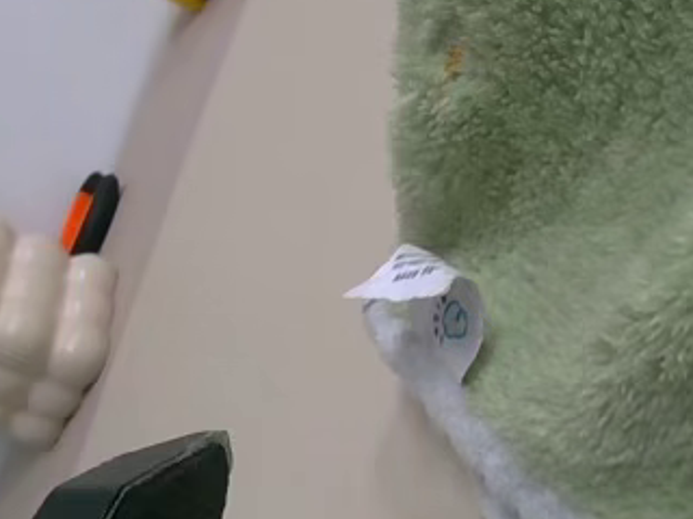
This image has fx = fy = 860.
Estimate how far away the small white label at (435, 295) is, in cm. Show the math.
Real span: about 1.1 cm
Opposite edges: (412, 326), (455, 269)
Span in the image = sqrt((455 - 412)^2 + (326 - 269)^2) = 71 px
Distance = focal length * real span / span in the image = 860 * 1.1 / 71 = 13.3 cm
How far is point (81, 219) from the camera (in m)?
0.560
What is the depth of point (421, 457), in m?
0.163
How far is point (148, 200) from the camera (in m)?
0.467
